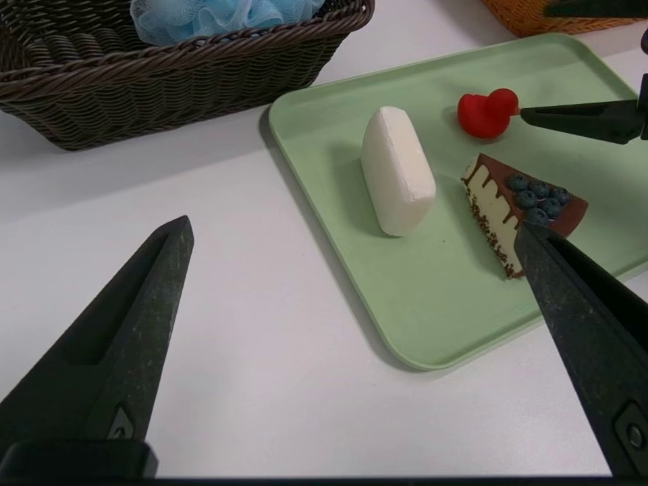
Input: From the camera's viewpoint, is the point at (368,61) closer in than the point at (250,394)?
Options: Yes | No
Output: No
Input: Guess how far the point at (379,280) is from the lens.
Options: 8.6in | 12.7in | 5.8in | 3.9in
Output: 12.7in
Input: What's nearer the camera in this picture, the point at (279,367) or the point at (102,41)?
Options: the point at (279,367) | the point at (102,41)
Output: the point at (279,367)
